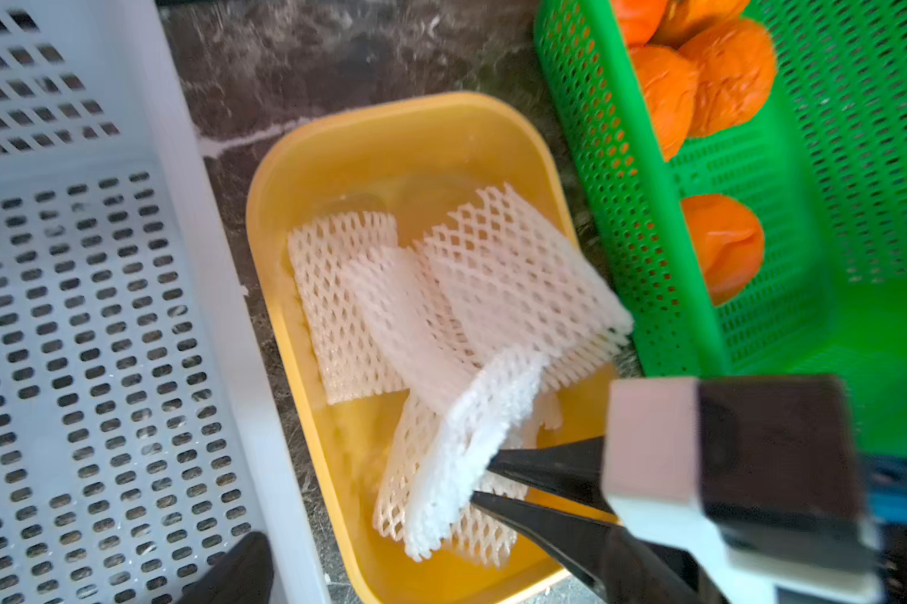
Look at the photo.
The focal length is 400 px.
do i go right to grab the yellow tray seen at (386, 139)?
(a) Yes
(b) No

b

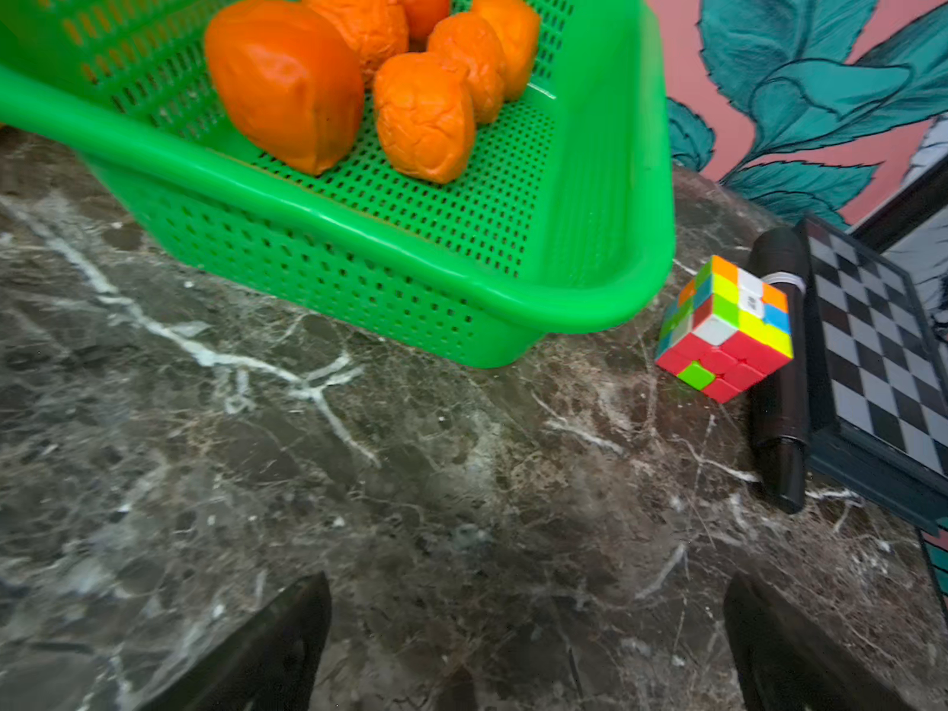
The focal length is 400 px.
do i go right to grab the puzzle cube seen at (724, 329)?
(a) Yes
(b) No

a

